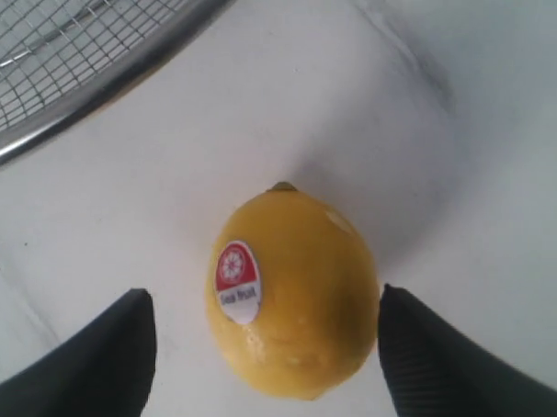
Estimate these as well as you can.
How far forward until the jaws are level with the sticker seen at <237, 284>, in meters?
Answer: Still 0.010 meters.
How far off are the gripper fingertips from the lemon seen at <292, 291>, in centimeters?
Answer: Looks like 1.0 centimeters.
